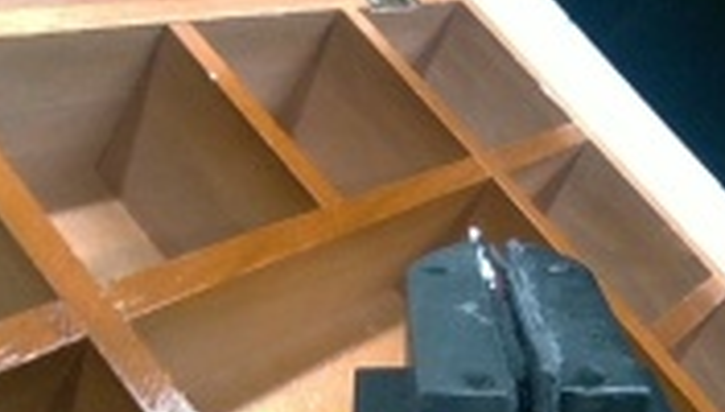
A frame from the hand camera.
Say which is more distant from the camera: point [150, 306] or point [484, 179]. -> point [484, 179]
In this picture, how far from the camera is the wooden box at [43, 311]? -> 138 mm
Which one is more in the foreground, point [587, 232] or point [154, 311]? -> point [154, 311]
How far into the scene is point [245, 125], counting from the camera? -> 199 mm
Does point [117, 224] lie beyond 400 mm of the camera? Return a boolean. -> false
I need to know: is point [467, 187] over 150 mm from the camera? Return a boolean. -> true
